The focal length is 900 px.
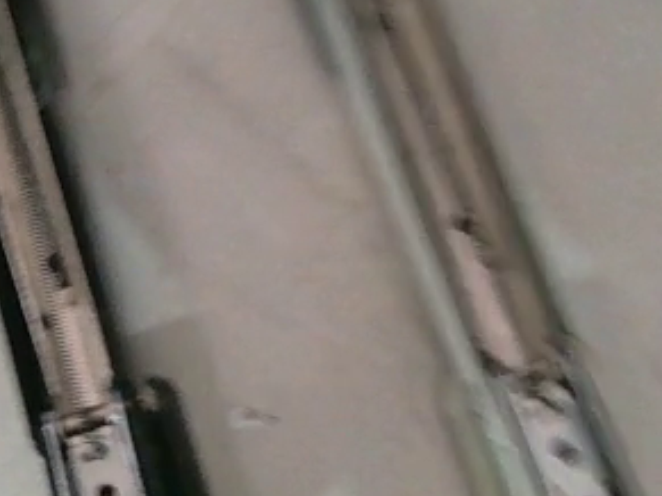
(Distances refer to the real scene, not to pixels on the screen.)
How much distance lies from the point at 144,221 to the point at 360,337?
57 millimetres

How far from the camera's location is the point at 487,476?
7.87 inches

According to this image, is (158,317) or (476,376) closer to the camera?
(476,376)

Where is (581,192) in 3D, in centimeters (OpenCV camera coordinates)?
(5.7, -1.3, 21.2)

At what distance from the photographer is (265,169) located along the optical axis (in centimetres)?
21.2

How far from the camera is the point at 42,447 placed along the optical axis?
6.81 inches

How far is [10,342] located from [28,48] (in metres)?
0.065

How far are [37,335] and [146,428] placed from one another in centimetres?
3.0

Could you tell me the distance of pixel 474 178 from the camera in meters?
0.189

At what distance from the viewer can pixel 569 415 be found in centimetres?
17.8

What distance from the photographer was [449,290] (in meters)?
0.184

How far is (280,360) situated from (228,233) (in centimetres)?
3.2

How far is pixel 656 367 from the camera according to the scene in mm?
205

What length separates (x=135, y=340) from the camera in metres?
0.204

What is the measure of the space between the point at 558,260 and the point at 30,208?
0.388 feet

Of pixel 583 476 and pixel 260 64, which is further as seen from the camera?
pixel 260 64

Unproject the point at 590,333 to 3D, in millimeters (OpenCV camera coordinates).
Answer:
(58, 19, 206)

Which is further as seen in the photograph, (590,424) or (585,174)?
(585,174)

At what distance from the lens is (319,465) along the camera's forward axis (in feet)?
0.655

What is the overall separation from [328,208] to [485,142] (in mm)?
40

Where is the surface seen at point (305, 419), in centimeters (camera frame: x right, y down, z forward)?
(-0.6, 3.9, 20.2)
